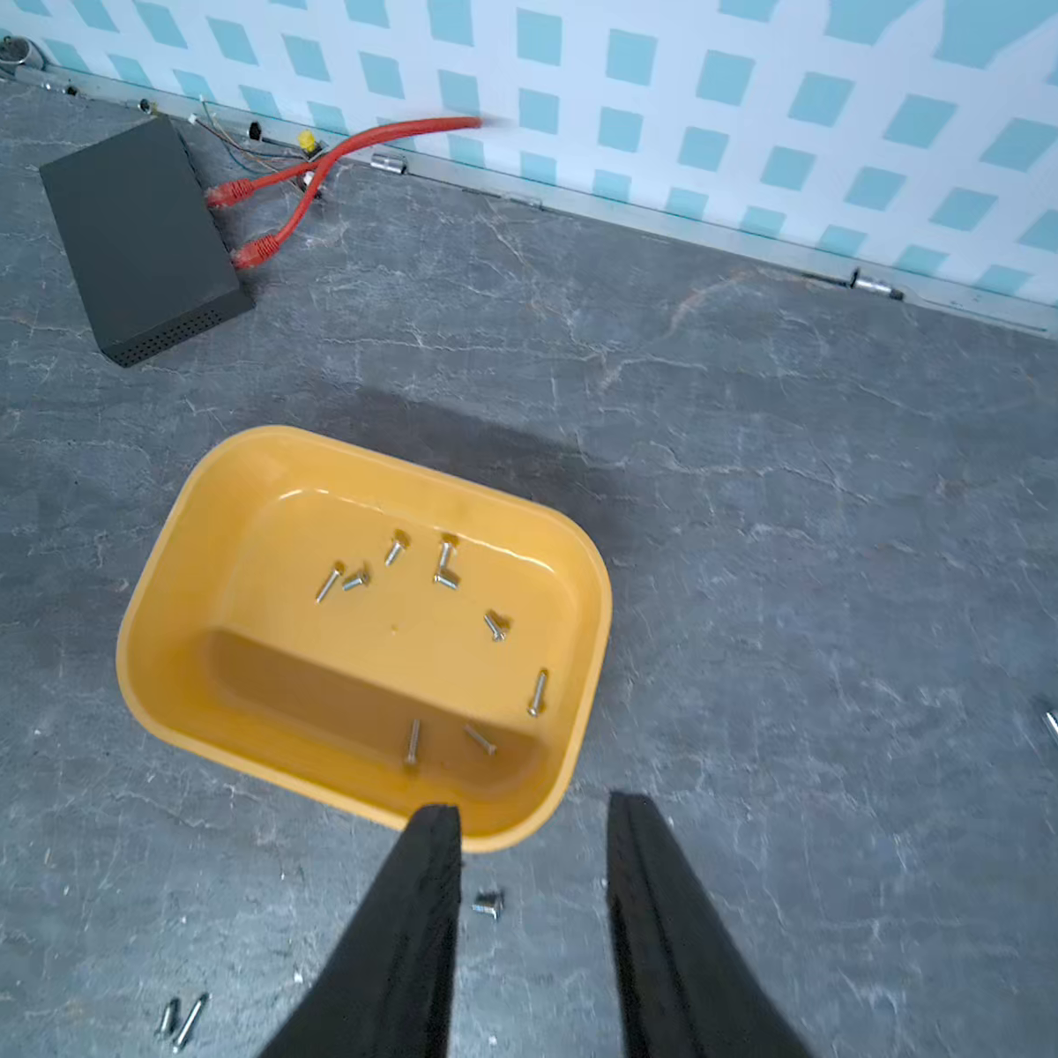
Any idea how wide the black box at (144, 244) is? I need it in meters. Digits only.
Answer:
0.101
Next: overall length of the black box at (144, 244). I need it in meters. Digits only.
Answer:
0.161
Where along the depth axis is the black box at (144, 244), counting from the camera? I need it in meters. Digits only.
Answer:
0.416
